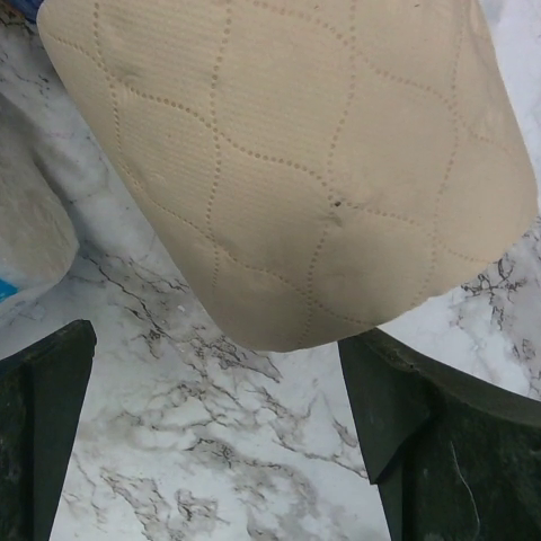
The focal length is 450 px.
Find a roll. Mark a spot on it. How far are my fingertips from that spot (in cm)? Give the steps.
Where the fingertips would meet: pixel (216, 327), depth ≈ 14.9 cm
Roll: pixel (322, 160), depth ≈ 9.9 cm
Ahead = object depth - fingertip depth = 9.9 - 14.9 = -5.0 cm
Right of the fingertips ≈ 2.6 cm
Down from the fingertips ≈ -4.3 cm
Total distance = sqrt(ahead^2 + right^2 + down^2) = sqrt((-5.0)^2 + 2.6^2 + (-4.3)^2) = 7.1 cm
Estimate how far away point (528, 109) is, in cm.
20.8
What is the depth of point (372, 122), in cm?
9.7
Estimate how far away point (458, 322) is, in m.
0.23
